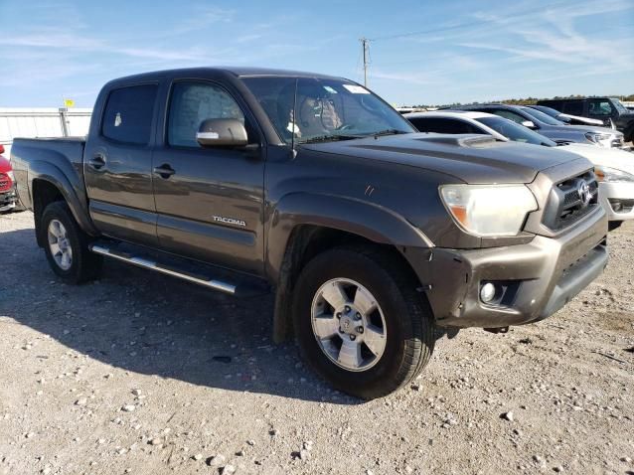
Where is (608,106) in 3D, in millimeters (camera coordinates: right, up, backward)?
(10189, 4565, -18234)

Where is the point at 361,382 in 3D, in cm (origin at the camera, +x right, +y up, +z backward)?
(26, -83, -301)

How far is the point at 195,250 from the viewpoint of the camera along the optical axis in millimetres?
3834

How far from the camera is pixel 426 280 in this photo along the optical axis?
263cm

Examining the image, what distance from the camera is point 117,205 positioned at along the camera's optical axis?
14.6ft

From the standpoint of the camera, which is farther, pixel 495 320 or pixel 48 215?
pixel 48 215

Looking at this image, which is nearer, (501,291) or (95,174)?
(501,291)

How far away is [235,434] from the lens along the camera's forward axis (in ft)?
9.12

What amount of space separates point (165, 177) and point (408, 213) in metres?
2.02

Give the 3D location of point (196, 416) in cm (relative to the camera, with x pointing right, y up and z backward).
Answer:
(-68, -102, -296)

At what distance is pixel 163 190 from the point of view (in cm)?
391

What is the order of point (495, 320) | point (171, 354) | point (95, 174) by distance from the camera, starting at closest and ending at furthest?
point (495, 320), point (171, 354), point (95, 174)

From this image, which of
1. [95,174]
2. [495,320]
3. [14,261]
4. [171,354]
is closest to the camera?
[495,320]

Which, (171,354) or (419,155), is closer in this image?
(419,155)

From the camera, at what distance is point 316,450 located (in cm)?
263

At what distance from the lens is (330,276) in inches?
118

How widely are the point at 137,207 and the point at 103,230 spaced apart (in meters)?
0.75

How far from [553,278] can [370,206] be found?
1.01 metres

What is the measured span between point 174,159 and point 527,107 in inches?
470

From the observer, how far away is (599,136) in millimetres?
10133

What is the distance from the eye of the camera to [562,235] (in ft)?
9.18

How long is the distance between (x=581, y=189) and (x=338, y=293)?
1.61 meters

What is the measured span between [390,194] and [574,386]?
5.42ft
